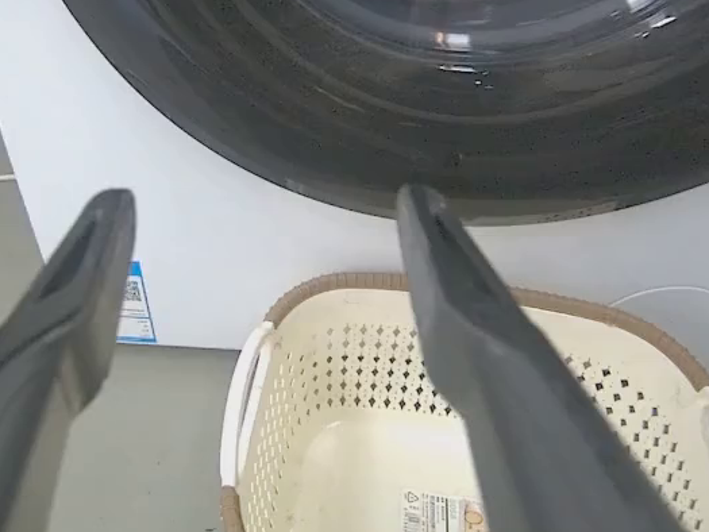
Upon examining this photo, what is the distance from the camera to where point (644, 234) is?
0.488m

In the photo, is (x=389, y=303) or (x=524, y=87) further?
(x=389, y=303)

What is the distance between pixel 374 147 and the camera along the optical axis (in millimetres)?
387

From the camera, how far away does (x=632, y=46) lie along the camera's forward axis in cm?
36.9

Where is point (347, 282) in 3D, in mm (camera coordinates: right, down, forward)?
(-6, 13, 501)

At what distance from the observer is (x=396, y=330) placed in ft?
1.768

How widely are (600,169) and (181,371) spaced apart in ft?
1.324

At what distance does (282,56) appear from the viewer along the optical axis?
1.180ft

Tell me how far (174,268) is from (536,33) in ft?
1.034

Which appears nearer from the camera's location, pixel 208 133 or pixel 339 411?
pixel 208 133

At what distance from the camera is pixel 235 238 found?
495 millimetres

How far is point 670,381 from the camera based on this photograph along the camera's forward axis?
483 millimetres

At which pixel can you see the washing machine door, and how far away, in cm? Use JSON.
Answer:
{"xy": [226, 47], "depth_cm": 34.8}

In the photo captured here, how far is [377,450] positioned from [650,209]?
0.933 ft

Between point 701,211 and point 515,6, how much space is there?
198 millimetres

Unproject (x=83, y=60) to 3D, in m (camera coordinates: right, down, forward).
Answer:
(-0.167, -0.125, 0.379)

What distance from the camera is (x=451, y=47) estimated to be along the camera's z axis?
0.392m
